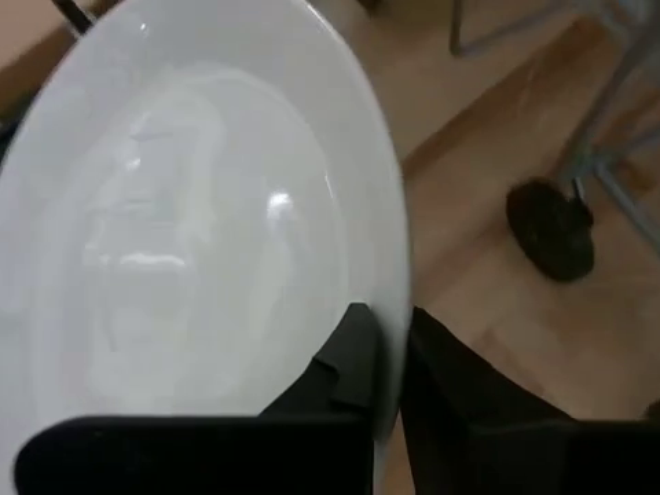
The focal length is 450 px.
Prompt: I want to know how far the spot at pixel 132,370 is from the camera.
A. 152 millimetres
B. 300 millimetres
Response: A

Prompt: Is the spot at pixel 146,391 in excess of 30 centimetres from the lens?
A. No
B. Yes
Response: A

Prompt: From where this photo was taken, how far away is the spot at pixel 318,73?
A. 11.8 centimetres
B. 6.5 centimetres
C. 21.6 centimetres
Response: A

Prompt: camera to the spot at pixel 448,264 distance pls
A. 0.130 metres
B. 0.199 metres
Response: B

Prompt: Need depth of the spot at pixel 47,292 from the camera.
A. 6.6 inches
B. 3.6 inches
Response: A

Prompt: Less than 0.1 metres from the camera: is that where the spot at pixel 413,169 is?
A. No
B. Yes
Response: A

